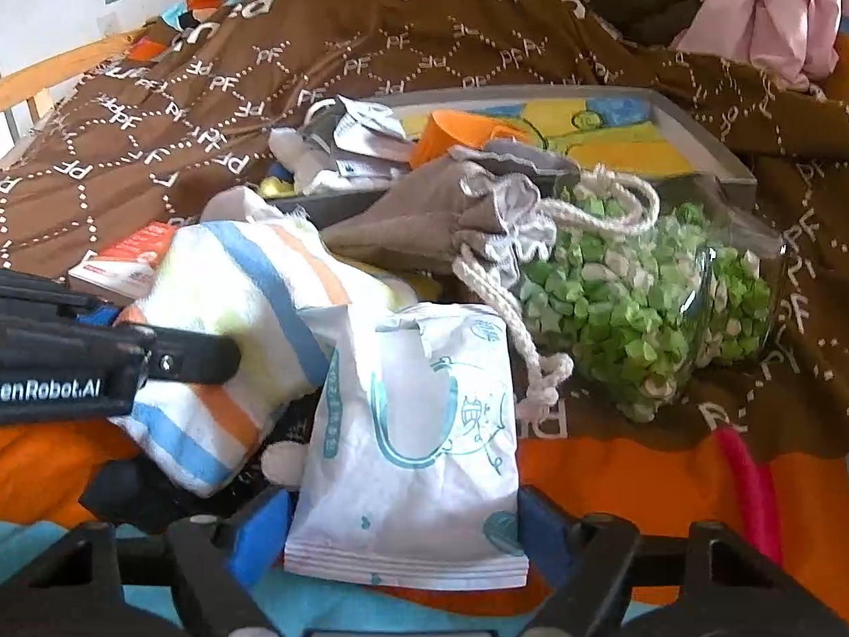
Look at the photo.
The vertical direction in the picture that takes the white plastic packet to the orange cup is up.
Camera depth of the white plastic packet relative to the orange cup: closer.
